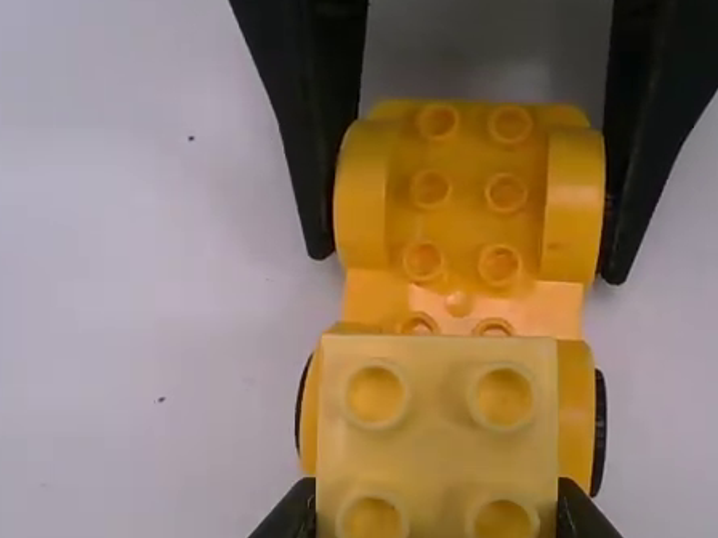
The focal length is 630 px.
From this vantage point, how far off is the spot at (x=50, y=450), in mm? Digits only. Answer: 164
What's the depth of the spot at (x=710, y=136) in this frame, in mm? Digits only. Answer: 149
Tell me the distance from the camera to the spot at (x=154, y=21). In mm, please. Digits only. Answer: 192
